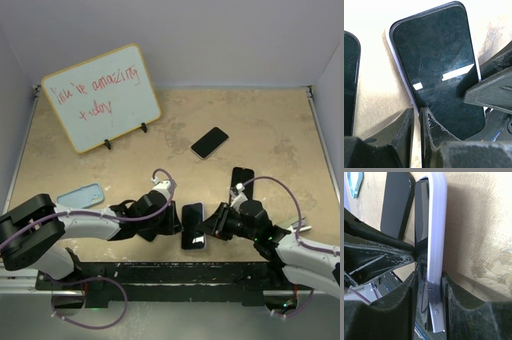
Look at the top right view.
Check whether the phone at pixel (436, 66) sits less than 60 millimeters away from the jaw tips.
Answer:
yes
